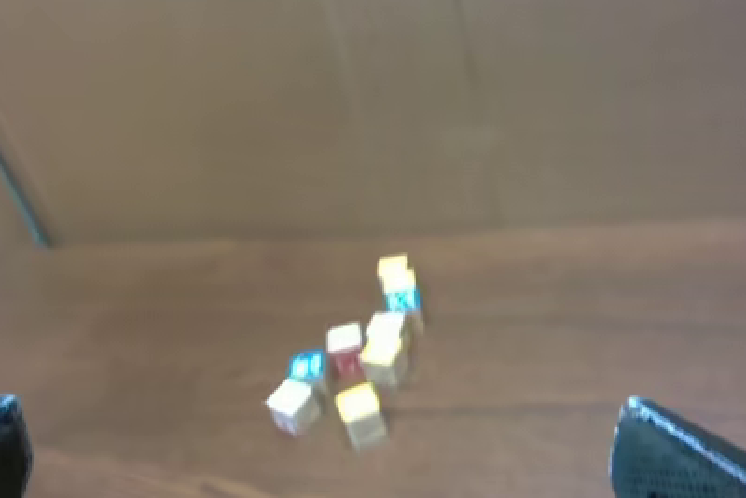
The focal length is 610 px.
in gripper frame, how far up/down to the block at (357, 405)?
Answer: Down by 27.2 centimeters
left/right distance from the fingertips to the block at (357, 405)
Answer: Right by 3.0 centimeters
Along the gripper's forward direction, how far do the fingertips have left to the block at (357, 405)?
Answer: Roughly 30.2 centimeters
